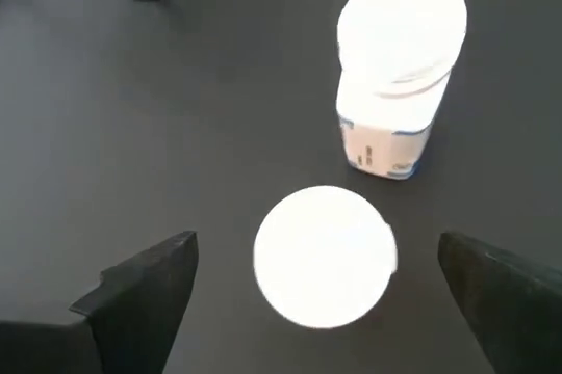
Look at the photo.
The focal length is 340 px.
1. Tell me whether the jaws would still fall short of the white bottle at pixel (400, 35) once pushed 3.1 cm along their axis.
nope
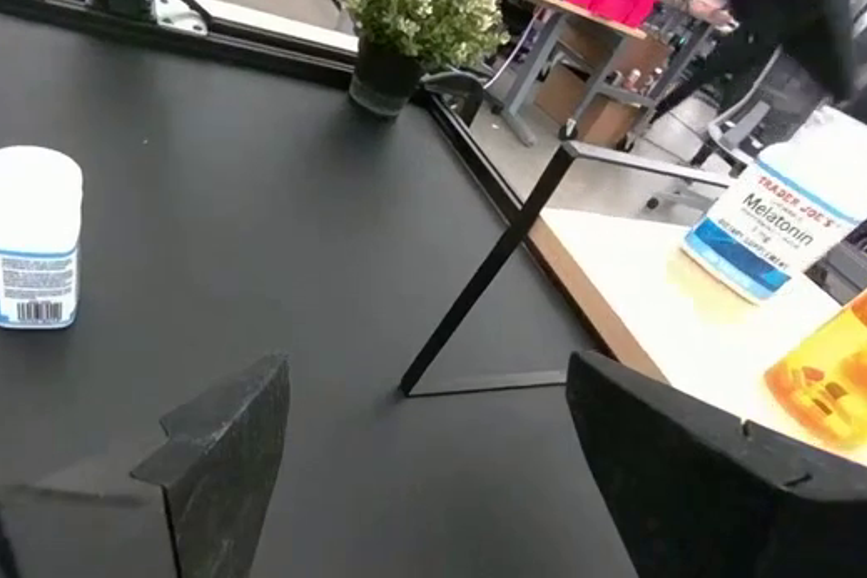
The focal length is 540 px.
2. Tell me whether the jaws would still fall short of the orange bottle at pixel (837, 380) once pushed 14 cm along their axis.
nope
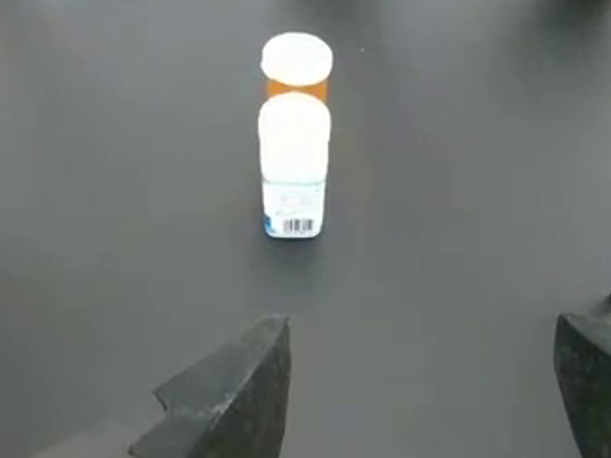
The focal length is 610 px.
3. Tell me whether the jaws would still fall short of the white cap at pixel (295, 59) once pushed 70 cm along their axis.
nope
